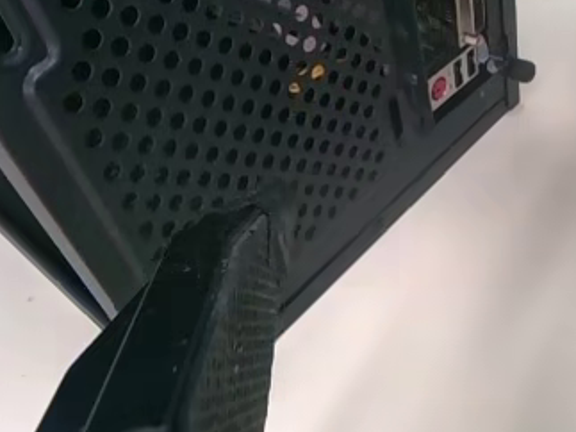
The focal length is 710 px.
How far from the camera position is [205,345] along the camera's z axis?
0.07 m

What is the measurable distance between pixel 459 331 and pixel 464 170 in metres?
0.07

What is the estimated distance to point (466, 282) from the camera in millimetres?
251

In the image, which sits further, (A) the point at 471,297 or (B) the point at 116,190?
(A) the point at 471,297

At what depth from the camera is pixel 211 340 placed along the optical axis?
7.0 centimetres

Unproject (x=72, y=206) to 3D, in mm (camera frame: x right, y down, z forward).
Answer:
(-50, -3, 175)

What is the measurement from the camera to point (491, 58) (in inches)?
10.43

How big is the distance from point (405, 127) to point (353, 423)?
3.99 inches

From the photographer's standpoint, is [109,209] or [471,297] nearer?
[109,209]

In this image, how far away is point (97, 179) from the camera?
0.18m

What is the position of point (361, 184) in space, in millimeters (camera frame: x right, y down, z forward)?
(26, -11, 246)

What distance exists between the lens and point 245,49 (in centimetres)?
19.0

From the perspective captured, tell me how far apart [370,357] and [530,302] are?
0.192 ft

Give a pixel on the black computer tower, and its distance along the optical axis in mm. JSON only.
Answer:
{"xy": [213, 58], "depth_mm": 181}

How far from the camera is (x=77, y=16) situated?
154 mm

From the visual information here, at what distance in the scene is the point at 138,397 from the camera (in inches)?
2.59

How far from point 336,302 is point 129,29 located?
0.13 metres

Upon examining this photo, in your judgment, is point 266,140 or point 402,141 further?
point 402,141
